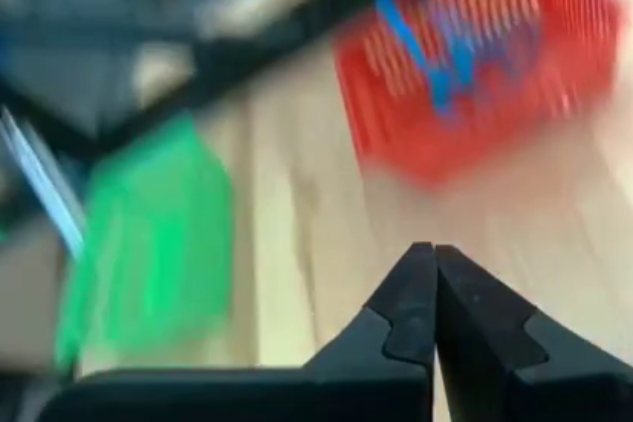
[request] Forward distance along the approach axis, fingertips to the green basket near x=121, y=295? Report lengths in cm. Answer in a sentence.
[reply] Measured along the approach axis, the fingertips are short of the green basket near x=121, y=295 by 22.4 cm.
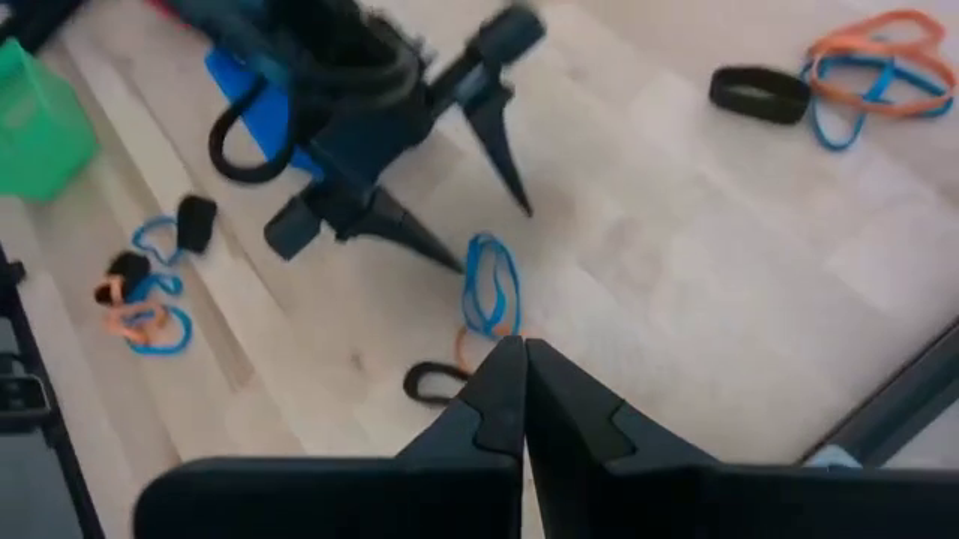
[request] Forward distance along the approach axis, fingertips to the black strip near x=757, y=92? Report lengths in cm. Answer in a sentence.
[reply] Measured along the approach axis, the fingertips are short of the black strip near x=757, y=92 by 21.9 cm.
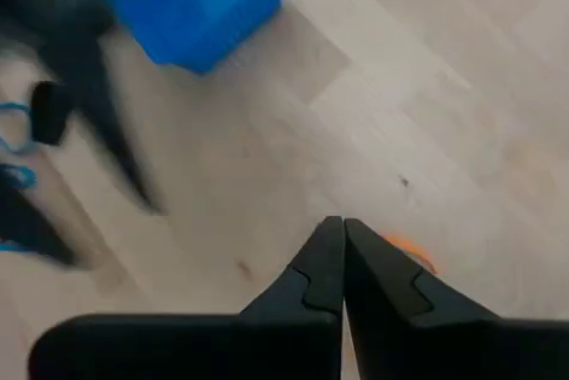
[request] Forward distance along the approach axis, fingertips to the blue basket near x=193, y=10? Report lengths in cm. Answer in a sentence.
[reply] Measured along the approach axis, the fingertips are short of the blue basket near x=193, y=10 by 18.2 cm.
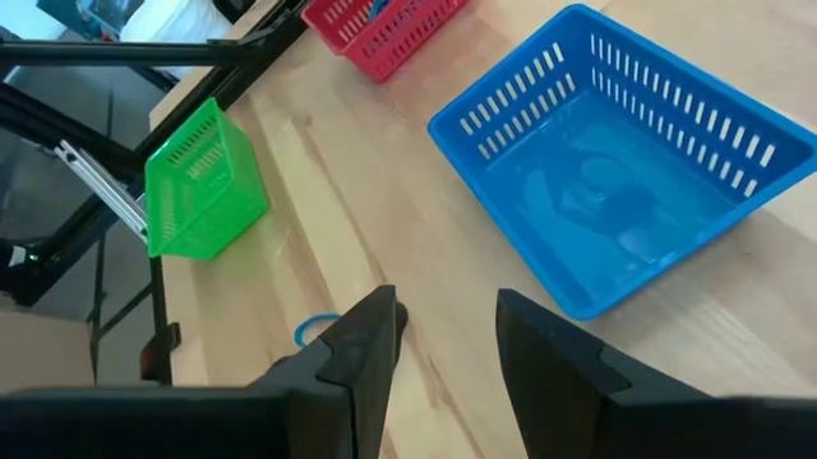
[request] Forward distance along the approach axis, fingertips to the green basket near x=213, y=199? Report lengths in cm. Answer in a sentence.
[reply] Measured along the approach axis, the fingertips are short of the green basket near x=213, y=199 by 25.2 cm.
